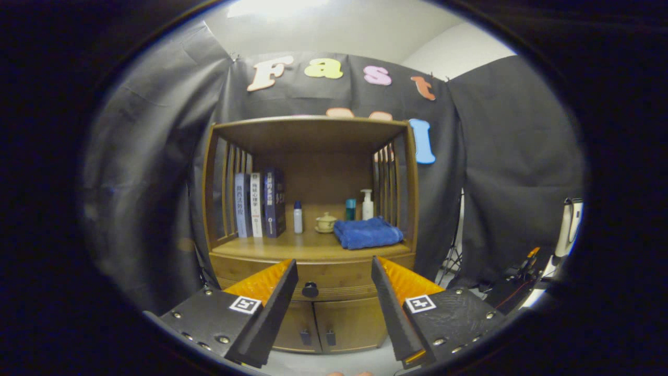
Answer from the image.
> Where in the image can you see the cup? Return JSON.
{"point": [326, 222]}
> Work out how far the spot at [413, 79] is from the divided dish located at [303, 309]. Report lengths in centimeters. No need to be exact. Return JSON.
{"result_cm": null}
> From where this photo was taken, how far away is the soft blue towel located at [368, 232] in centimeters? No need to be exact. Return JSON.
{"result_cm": 45}
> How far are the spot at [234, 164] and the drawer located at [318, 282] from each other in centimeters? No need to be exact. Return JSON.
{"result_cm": 50}
